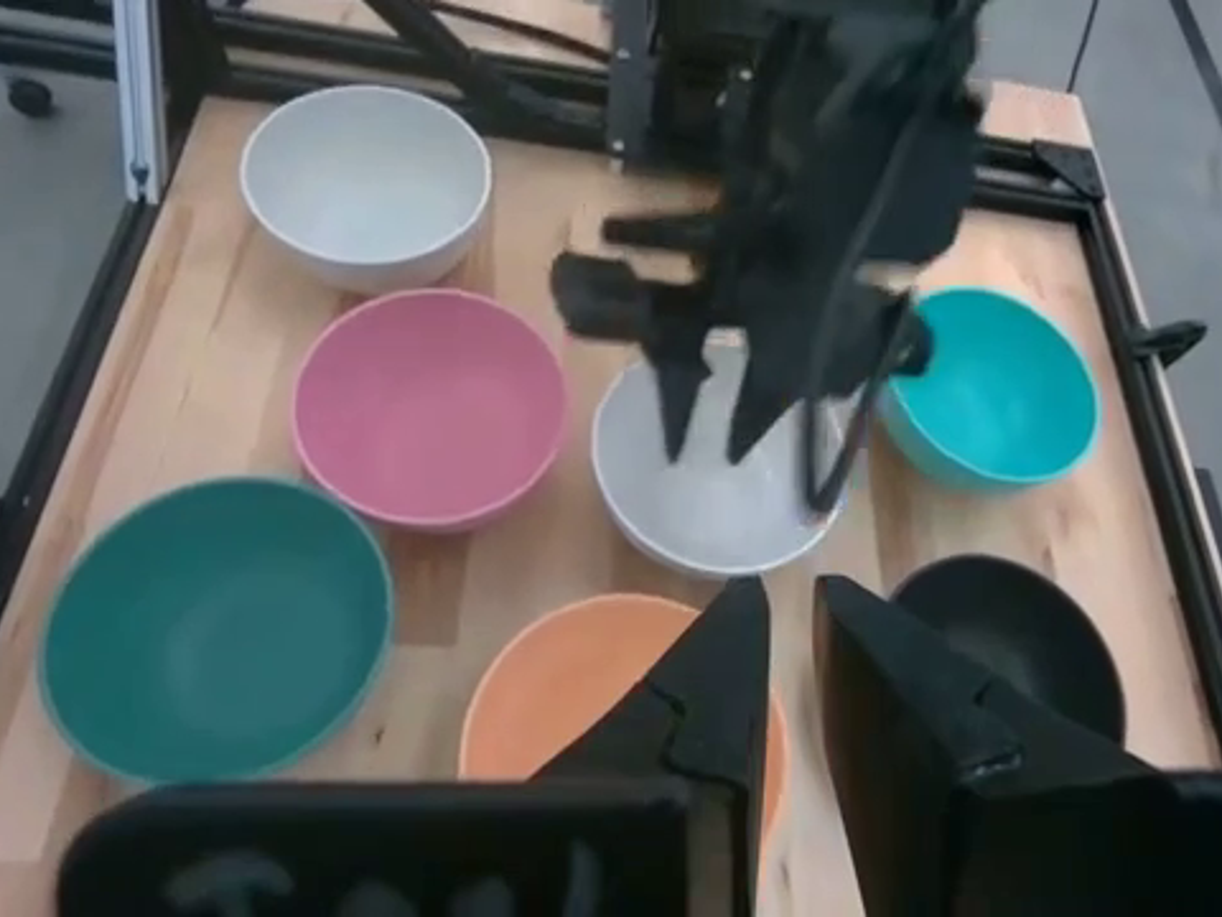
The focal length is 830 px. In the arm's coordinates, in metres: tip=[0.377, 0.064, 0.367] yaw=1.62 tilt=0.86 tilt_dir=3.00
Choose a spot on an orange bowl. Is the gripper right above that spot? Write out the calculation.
Orange bowl: at (579, 658)
Spot straight below the gripper: (573, 818)
Error right in the image ≈ -0.006 m
Error up in the image ≈ 0.073 m
Image right, in the arm's axes = (cos(yaw), sin(yaw)) = (cos(1.62), sin(1.62)) = (-0.049, 0.999)
Image up, in the arm's axes = (-sin(yaw), cos(yaw)) = (-0.999, -0.049)
Move = error right · image right + error up · image up = -0.006 · (-0.049, 0.999) + 0.073 · (-0.999, -0.049) = (-0.073, -0.010) m
Target = tip + move = (0.377, 0.064) + (-0.073, -0.010) = (0.304, 0.054) m
Length of the move = √((-0.073)² + (-0.010)²) = 0.074 m
Lined up (within 0.02 m)? 0.074 ≥ 0.02, so no
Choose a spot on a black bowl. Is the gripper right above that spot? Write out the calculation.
Black bowl: at (1014, 622)
Spot straight below the gripper: (573, 818)
Error right in the image ≈ 0.255 m
Error up in the image ≈ 0.112 m
Image right, in the arm's axes = (cos(yaw), sin(yaw)) = (cos(1.62), sin(1.62)) = (-0.049, 0.999)
Image up, in the arm's axes = (-sin(yaw), cos(yaw)) = (-0.999, -0.049)
Move = error right · image right + error up · image up = 0.255 · (-0.049, 0.999) + 0.112 · (-0.999, -0.049) = (-0.124, 0.249) m
Target = tip + move = (0.377, 0.064) + (-0.124, 0.249) = (0.253, 0.313) m
Length of the move = √((-0.124)² + 0.249²) = 0.278 m
Lined up (within 0.02 m)? 0.278 ≥ 0.02, so no
